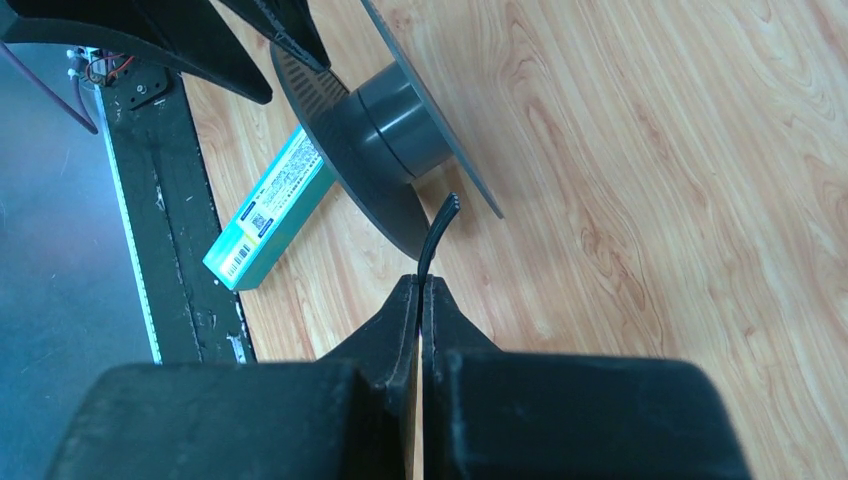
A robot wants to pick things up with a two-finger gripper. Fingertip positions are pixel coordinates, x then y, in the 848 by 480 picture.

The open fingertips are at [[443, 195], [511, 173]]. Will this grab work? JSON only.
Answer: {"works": true}

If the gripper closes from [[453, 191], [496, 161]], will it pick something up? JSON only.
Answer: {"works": true}

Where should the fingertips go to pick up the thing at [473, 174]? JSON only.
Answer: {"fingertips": [[453, 202], [505, 164]]}

